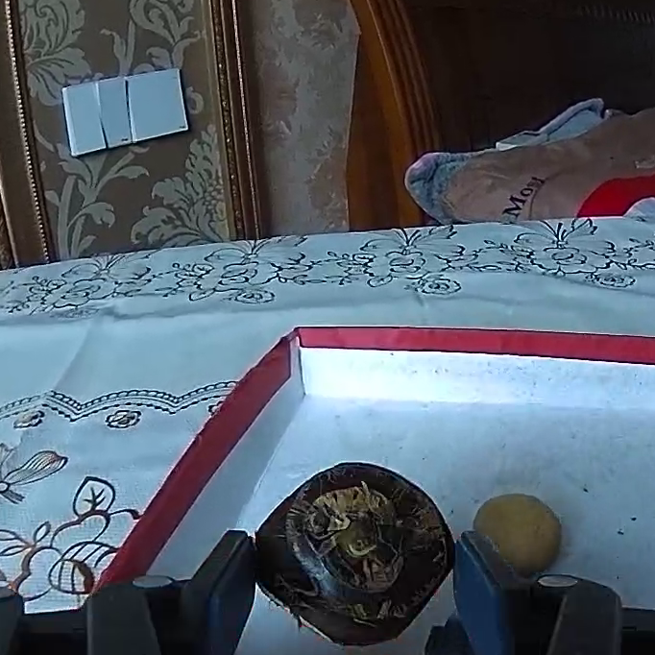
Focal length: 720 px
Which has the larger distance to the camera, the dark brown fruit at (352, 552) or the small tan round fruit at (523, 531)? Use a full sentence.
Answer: Comparing the dark brown fruit at (352, 552) with the small tan round fruit at (523, 531), the object at greater depth is the small tan round fruit.
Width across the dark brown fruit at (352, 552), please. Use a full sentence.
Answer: The dark brown fruit at (352, 552) is roughly 0.038 m across.
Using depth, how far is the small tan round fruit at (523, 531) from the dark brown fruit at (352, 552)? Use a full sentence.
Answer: The estimated distance from the dark brown fruit at (352, 552) to the small tan round fruit at (523, 531) is 0.089 m.
